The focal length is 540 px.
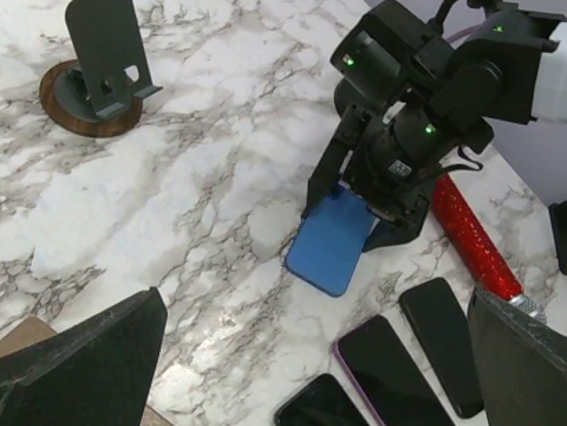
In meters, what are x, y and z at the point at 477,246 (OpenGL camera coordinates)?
(0.228, -0.039, -0.617)

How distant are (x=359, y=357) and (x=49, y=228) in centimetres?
30.2

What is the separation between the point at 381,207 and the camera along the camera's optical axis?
506mm

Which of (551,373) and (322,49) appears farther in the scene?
(322,49)

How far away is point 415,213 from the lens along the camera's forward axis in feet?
1.704

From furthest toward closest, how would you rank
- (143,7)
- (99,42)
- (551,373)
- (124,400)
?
1. (143,7)
2. (99,42)
3. (124,400)
4. (551,373)

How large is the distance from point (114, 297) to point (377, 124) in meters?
0.283

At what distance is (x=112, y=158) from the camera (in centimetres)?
54.0

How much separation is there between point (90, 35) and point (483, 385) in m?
0.448

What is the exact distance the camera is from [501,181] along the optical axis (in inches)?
29.27

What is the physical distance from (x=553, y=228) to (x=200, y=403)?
0.549 m

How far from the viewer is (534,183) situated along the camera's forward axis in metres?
0.800

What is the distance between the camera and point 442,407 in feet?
1.714

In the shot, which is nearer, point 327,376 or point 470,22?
point 327,376

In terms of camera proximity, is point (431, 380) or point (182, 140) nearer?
point (431, 380)

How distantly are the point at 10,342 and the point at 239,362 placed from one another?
17.9 centimetres

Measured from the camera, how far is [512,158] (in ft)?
2.654

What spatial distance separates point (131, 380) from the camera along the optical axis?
129 mm

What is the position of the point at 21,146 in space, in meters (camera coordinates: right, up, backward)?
(-0.233, 0.059, -0.512)

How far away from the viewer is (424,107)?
0.429 m

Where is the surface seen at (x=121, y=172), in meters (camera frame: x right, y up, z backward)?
(-0.153, 0.038, -0.535)

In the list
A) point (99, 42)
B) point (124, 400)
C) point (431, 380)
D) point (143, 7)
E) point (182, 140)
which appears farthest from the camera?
point (143, 7)

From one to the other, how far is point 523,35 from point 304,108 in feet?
1.129
